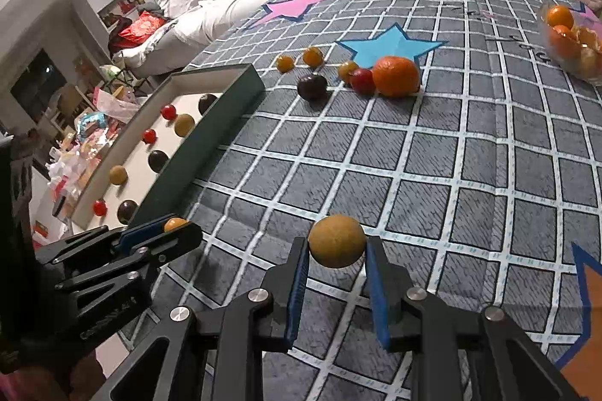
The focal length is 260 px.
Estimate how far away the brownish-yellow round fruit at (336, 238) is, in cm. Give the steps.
Physical size ≈ 2.5 cm
Opposite edges: (333, 215), (341, 268)
Size in the image = sqrt((341 - 333)^2 + (268 - 215)^2) = 54 px
Depth = focal length * physical size / size in the image = 260 * 2.5 / 54 = 12.0 cm
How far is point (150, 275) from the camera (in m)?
0.107
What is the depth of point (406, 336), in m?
0.062
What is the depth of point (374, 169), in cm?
18.1
